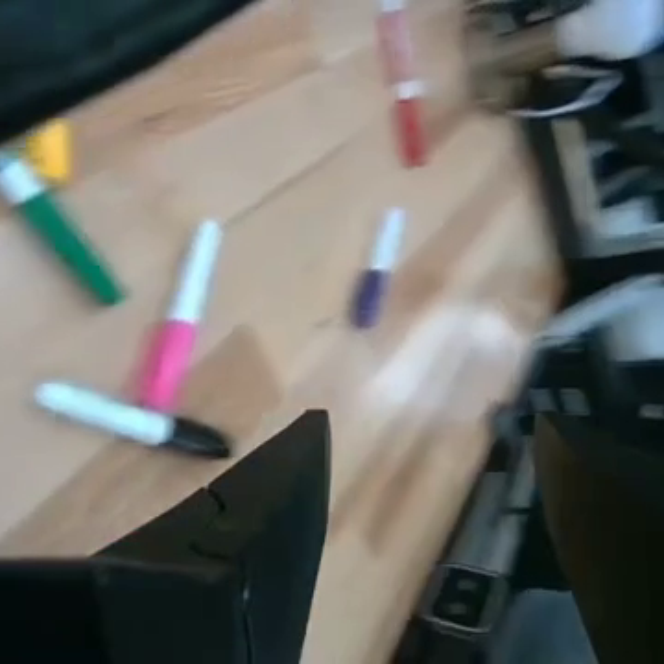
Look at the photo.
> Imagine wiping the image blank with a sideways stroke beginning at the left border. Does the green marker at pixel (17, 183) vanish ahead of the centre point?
yes
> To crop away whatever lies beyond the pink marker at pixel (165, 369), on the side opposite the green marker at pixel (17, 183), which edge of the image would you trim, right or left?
right
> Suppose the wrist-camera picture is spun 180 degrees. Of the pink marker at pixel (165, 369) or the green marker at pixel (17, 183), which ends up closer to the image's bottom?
the green marker
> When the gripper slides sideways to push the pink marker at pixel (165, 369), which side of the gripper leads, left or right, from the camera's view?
left
